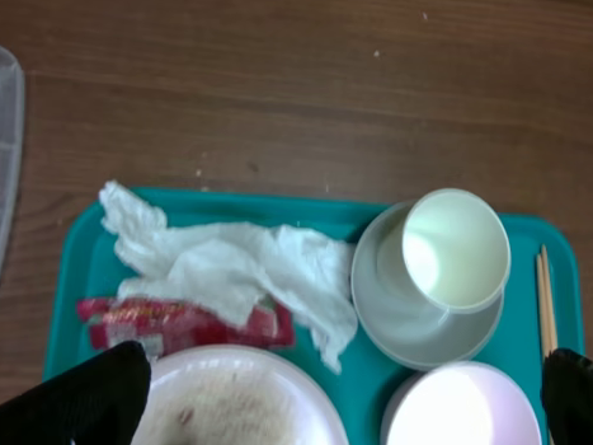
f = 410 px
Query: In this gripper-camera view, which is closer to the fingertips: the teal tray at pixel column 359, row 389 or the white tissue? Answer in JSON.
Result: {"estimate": "white tissue"}
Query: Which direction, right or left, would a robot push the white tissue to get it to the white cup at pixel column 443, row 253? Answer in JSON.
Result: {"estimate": "right"}
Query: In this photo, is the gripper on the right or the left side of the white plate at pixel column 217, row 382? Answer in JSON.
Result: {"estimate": "right"}
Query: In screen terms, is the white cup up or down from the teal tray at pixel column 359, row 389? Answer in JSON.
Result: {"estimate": "up"}
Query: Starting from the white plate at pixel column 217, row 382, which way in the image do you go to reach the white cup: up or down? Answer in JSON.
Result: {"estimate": "up"}
